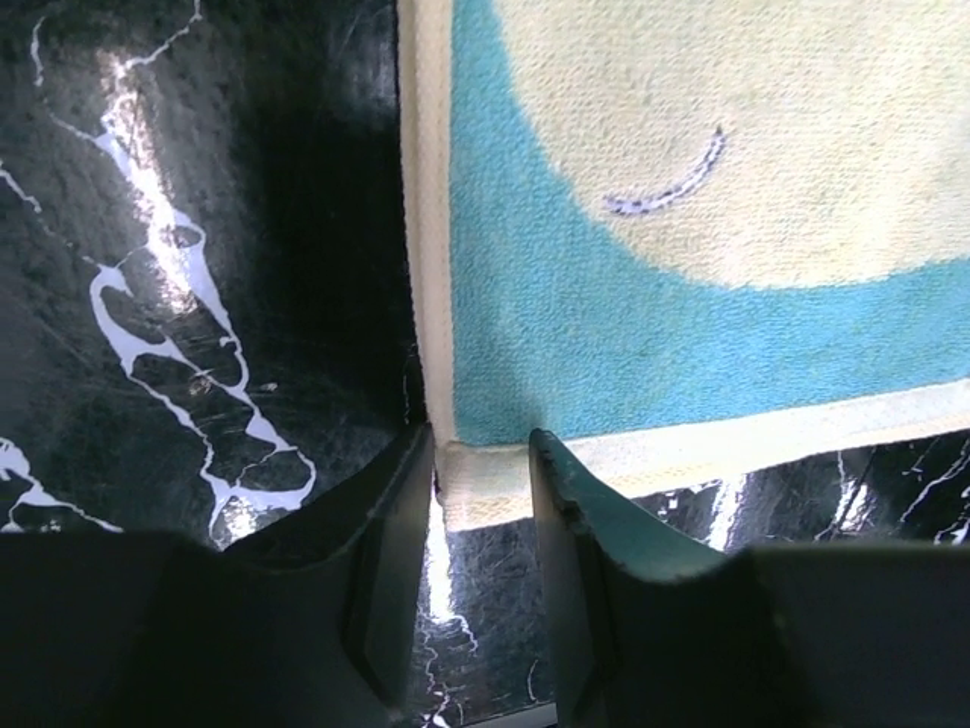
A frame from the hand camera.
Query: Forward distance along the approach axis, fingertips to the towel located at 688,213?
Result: 3.1 centimetres along the approach axis.
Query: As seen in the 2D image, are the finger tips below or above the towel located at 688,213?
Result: In the 2D image, the finger tips are below the towel located at 688,213.
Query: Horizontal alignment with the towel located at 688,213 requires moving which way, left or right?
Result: Right, no doubt.
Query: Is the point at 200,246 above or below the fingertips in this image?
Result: In the image, the point at 200,246 is above the fingertips.
